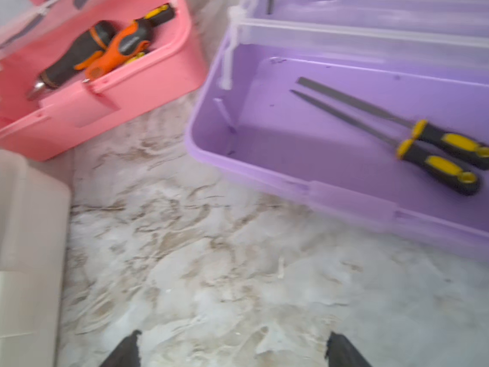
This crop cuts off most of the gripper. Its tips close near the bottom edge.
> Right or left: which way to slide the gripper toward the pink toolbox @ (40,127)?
From what I can see, left.
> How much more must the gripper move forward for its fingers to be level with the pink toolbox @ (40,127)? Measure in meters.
0.237 meters forward.
